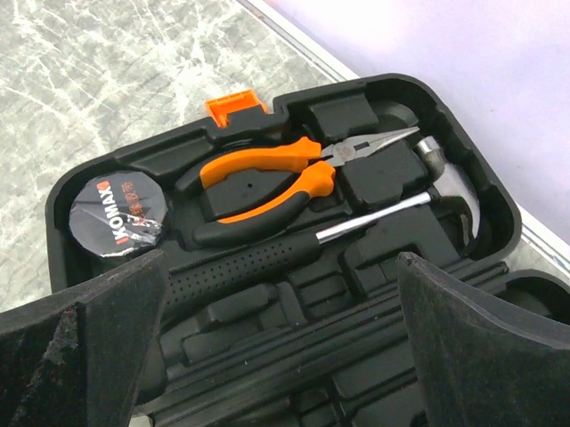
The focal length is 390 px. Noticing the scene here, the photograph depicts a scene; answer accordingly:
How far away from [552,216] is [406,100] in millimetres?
134

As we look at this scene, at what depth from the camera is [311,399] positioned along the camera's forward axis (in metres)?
0.20

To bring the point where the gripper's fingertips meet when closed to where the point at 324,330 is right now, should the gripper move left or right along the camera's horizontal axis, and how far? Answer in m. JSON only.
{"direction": "right", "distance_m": 0.021}

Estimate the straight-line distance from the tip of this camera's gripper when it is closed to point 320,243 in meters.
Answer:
0.08

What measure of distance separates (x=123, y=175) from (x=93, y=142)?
2.49 inches

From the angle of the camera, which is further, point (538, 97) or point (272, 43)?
point (272, 43)

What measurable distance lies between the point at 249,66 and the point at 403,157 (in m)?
0.14

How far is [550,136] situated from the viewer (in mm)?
236

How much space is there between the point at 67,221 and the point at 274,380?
5.57 inches

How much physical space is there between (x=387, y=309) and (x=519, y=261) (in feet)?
0.36

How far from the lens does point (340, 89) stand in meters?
0.25

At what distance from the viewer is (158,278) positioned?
14.1 cm

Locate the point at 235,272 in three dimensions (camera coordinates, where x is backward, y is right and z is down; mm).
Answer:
(-213, -27, 32)

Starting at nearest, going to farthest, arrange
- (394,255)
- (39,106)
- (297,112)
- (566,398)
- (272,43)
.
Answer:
(566,398)
(394,255)
(297,112)
(39,106)
(272,43)

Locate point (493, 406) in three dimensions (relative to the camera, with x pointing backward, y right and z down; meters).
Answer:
(-0.076, 0.042, 0.039)

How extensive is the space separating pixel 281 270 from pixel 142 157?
0.11 metres

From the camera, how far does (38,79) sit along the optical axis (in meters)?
0.29

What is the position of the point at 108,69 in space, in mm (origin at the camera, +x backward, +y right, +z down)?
(-297, -135, -110)

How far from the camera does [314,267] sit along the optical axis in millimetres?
228

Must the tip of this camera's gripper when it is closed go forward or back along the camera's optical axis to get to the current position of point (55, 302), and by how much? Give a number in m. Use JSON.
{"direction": "back", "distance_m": 0.055}

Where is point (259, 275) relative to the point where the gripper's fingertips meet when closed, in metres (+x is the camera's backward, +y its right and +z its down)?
(-0.065, -0.013, 0.016)

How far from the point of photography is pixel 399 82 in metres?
0.26

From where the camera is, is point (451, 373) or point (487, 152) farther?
point (487, 152)

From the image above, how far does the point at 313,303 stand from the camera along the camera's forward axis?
0.22 metres

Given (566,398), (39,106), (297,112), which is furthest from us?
(39,106)

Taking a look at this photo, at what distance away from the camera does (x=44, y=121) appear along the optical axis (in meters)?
0.28

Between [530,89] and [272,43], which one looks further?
[272,43]
